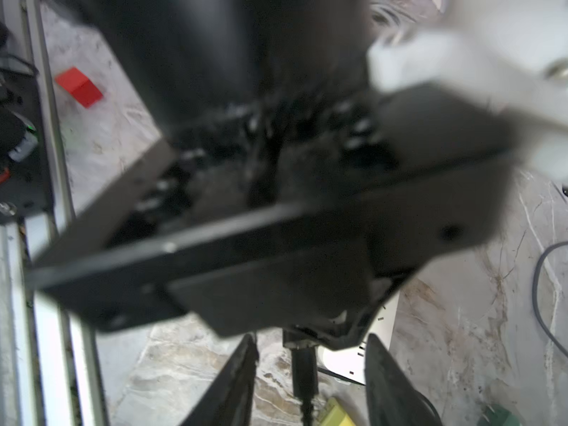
**Question:** Would pushing the red block seen at x=72, y=80 away from the white power strip send it rightward in this image?
**Answer:** no

**Question:** With pixel rows counted downward from the top edge, which has the smaller row number, the red block seen at x=72, y=80 or the white power strip?
**Answer:** the red block

**Question:** Coming at the red block seen at x=72, y=80 from the same side as the white power strip: is that the left or right in the camera image?
**Answer:** right

**Question:** To crop the white power strip out of the photo while keeping the red block seen at x=72, y=80, which edge should you trim from: bottom or top?
**Answer:** bottom

